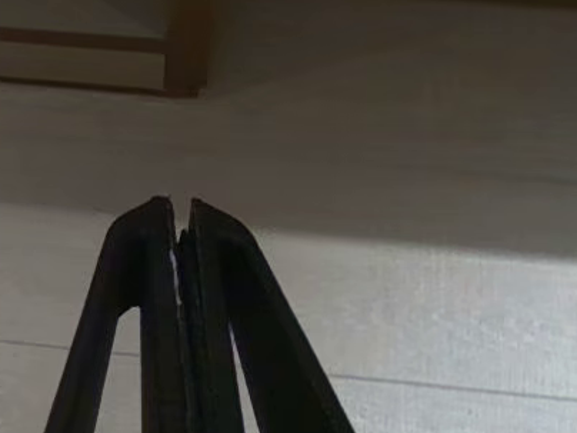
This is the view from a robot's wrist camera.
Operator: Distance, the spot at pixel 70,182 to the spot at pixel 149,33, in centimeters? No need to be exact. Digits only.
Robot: 14
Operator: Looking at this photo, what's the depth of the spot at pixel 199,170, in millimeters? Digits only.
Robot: 814
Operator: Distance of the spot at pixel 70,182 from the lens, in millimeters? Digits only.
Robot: 790
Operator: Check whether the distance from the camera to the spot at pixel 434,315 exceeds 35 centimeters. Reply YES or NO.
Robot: YES
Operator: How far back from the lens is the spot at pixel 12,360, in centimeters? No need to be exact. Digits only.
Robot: 71
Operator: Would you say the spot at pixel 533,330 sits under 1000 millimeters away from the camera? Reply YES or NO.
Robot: YES
